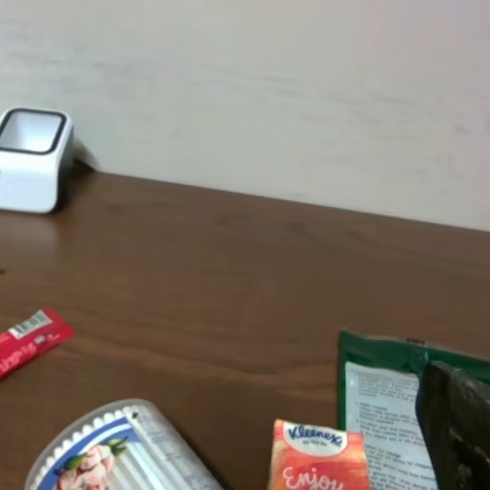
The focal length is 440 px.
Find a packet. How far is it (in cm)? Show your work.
Position in the image: (319, 456)
Opposite edges: (272, 454), (364, 454)
Size in pixels = 364 − 272 = 92 px
True size ≈ 4.9 cm
Depth = focal length × true size ÷ size in pixels = 440 × 4.9 ÷ 92 = 23.4 cm
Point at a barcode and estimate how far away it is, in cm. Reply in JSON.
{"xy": [37, 320], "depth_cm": 33.9}
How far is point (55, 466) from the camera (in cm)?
18.5
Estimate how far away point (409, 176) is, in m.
0.58
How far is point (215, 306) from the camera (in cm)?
39.7
